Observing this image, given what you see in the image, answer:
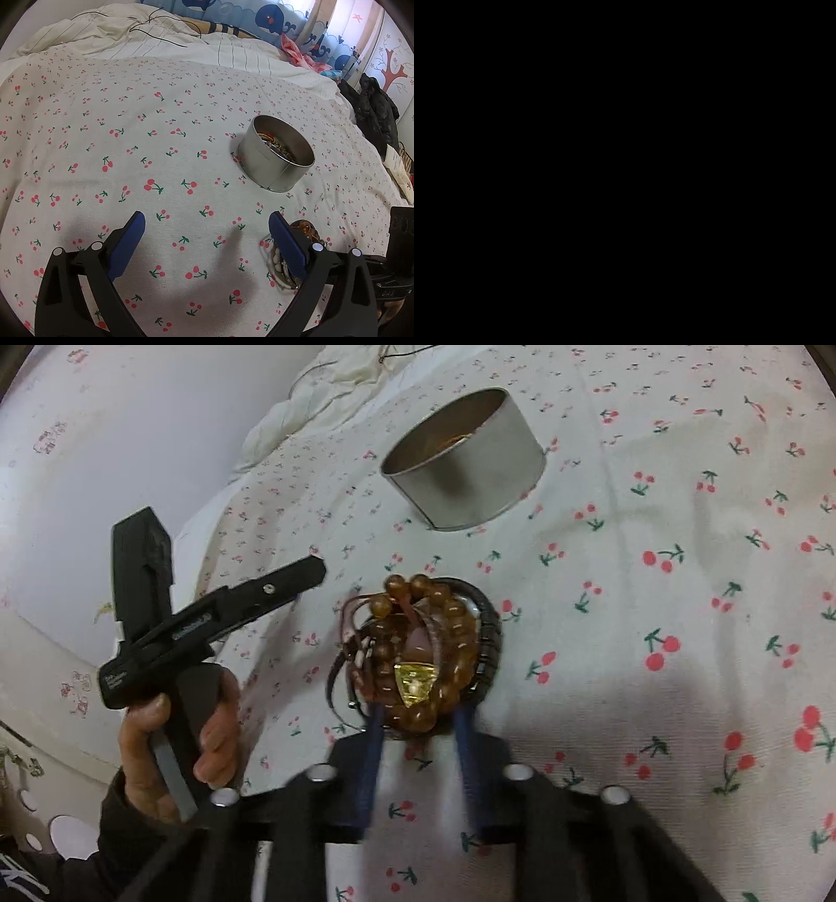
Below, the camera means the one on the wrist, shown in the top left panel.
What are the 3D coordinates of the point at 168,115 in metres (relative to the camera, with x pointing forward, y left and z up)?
(0.212, 0.052, 0.075)

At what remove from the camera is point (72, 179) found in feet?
0.413

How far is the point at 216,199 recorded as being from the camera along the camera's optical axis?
15.5 cm

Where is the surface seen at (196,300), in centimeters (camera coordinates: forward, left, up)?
(9.6, 0.8, -10.5)

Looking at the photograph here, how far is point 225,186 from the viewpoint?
6.55 inches

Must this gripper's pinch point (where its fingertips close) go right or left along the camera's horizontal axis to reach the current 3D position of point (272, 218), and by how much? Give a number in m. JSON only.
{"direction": "right", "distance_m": 0.050}

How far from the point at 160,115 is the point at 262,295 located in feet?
0.806

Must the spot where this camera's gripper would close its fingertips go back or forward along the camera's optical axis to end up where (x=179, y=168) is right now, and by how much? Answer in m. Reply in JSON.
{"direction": "forward", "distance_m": 0.035}

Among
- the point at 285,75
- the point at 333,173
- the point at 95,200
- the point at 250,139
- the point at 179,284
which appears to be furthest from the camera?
the point at 285,75

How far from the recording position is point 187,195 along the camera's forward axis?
0.495 feet

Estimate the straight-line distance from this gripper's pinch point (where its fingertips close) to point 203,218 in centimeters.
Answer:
1.5

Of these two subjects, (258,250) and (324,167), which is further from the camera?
(324,167)

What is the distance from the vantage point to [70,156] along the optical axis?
137mm

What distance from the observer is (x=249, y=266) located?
12.4 cm

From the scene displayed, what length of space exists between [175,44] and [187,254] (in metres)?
0.638

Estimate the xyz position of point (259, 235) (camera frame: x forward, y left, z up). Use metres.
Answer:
(0.145, -0.054, -0.067)

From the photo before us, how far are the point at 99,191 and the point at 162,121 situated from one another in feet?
0.396

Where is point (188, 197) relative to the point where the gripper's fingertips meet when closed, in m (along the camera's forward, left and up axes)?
(0.019, 0.017, 0.008)

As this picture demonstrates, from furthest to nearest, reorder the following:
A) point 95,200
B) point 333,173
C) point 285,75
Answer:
point 285,75
point 333,173
point 95,200

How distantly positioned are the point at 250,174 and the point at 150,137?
0.420ft

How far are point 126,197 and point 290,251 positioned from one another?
0.139 meters

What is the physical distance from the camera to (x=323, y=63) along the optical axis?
742 mm

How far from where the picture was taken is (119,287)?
0.087 m

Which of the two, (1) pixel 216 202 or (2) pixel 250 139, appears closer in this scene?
(1) pixel 216 202

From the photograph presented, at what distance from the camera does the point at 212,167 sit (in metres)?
0.177

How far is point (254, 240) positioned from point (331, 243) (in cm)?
13.3
